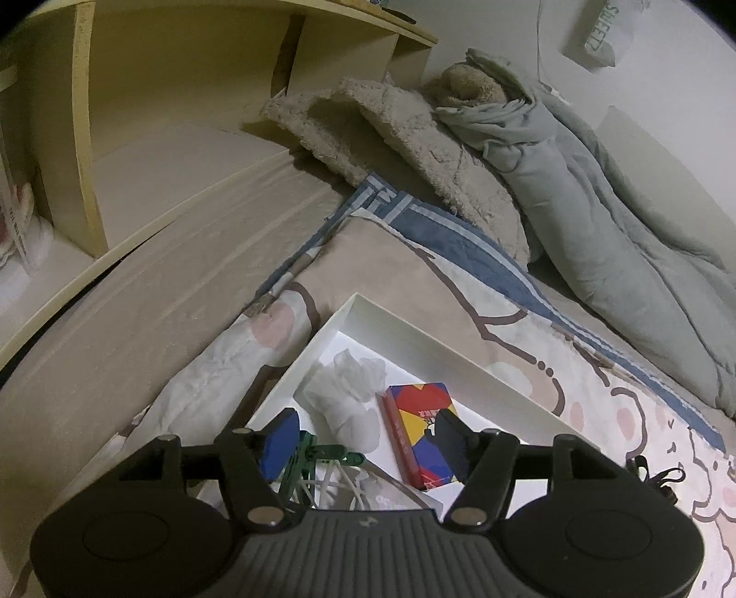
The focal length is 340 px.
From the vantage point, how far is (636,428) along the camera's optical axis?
1.217 ft

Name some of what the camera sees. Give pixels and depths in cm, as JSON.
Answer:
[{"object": "grey duvet", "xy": [612, 230], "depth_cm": 52.3}, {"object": "tissue wad", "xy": [347, 398], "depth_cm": 24.6}]

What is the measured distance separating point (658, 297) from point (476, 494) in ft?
2.439

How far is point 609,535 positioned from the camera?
4.5 cm

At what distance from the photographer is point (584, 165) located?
53.8 centimetres

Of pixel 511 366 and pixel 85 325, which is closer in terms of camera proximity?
pixel 85 325

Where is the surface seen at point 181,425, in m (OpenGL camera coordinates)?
(-0.121, -0.058, -0.195)

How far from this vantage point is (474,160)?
0.441 meters

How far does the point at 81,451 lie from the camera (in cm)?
17.8

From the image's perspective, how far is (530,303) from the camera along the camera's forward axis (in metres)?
0.458

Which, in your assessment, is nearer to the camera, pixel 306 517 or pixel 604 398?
pixel 306 517

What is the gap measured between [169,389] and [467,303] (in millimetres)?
334

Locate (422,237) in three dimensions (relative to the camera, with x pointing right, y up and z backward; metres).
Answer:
(0.073, 0.133, -0.446)

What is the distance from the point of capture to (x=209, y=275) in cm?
32.1

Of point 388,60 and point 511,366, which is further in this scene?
point 388,60

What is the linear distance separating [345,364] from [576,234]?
467 mm

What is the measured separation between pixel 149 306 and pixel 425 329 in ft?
0.922

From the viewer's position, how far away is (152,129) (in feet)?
1.437
